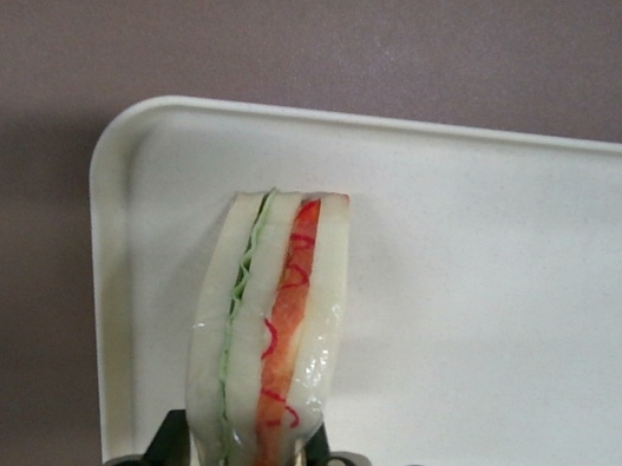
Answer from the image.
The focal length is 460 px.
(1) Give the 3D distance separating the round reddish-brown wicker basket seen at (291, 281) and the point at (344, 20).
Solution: I can't tell, because I don't see any round reddish-brown wicker basket.
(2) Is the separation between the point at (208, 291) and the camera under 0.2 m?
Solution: Yes
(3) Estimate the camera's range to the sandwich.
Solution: 0.130 m
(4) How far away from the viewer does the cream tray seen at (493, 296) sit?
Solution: 0.208 m
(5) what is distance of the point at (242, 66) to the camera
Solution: 0.182 m
